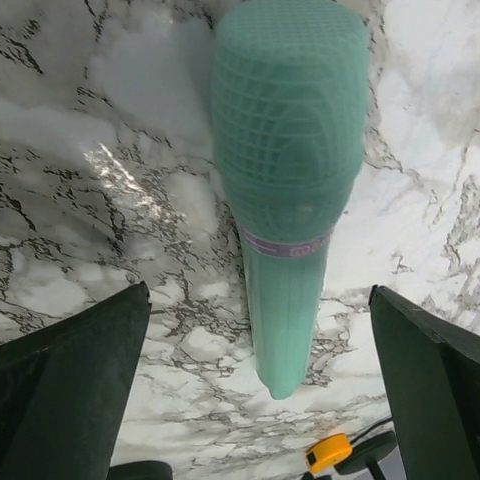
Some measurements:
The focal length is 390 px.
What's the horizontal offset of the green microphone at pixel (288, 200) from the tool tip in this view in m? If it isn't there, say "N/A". 0.010 m to the right.
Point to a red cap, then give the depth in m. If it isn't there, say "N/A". N/A
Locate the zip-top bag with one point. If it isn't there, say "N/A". N/A
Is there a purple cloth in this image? No.
